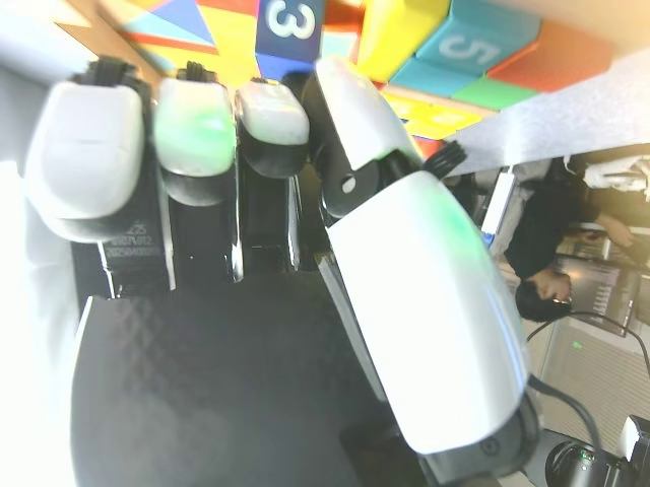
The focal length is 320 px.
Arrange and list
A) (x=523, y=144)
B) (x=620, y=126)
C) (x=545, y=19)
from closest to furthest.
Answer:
(x=545, y=19), (x=620, y=126), (x=523, y=144)

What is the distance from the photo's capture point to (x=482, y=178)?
46.51 inches

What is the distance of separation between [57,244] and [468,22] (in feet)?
1.655

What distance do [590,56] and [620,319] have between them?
1985 mm

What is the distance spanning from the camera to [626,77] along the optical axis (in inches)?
6.94

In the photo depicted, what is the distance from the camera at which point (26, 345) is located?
37.9cm

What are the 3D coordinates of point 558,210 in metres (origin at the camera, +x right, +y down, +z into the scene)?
(0.961, -0.183, 1.315)

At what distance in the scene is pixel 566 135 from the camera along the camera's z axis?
28.6 cm

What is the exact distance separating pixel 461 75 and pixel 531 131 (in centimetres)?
21.5

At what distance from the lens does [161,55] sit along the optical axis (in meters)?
0.224

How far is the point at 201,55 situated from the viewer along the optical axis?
0.717 feet

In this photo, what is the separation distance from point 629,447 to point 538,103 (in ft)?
1.474

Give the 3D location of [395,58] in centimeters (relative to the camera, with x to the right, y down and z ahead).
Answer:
(2.6, -7.8, 12.5)

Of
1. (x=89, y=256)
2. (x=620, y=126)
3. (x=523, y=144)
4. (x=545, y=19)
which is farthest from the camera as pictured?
(x=89, y=256)

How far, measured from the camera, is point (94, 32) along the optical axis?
6.89 inches

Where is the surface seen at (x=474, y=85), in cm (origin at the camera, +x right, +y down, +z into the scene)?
(6.4, -7.3, 13.7)

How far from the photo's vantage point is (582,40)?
0.101m

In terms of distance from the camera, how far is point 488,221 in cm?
47.8

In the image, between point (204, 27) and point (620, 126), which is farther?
point (620, 126)

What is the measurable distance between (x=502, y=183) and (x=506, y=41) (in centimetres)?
42.0

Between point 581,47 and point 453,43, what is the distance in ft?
0.138

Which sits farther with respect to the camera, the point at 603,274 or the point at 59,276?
the point at 603,274
